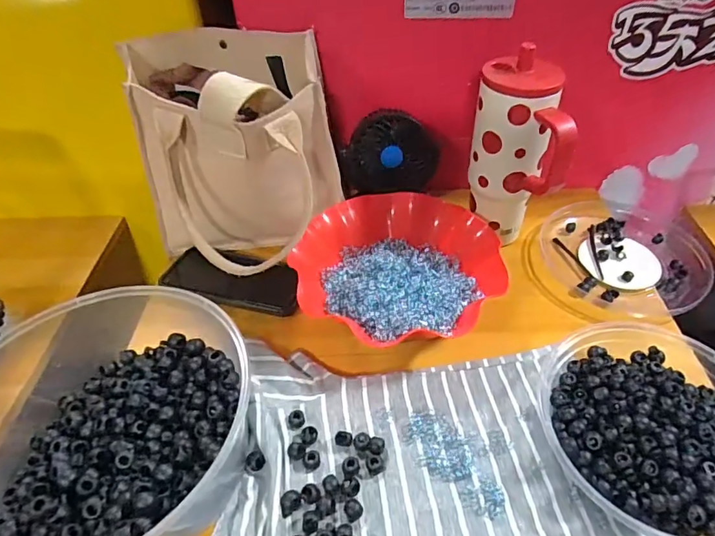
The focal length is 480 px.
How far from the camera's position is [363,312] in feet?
1.58

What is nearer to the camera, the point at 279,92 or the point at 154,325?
the point at 279,92

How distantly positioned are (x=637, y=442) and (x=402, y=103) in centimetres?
48.7

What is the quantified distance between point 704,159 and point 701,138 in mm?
44

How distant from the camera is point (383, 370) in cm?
47.5

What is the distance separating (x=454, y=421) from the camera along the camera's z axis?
437 mm

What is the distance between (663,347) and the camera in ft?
1.50

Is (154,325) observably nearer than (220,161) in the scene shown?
No

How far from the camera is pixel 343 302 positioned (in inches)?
19.41

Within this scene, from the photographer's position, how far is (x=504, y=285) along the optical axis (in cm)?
49.3

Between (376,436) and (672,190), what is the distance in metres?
0.60

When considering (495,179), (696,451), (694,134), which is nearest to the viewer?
(696,451)

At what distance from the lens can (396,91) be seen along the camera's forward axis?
2.102ft

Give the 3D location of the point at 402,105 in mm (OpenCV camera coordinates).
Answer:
(63, -221, 647)

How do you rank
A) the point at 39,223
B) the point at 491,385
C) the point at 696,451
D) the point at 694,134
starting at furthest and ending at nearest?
1. the point at 39,223
2. the point at 694,134
3. the point at 491,385
4. the point at 696,451

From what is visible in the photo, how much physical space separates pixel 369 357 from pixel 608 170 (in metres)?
0.49

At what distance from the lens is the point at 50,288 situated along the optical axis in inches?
24.92

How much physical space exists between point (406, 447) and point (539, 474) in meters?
0.12

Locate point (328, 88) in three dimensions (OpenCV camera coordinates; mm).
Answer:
(-36, -234, 629)

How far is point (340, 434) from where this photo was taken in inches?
16.77

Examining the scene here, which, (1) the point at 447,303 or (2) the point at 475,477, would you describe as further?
(1) the point at 447,303

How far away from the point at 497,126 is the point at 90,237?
698mm

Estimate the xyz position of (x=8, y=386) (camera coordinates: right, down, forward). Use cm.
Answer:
(-36.6, 12.5, 53.8)
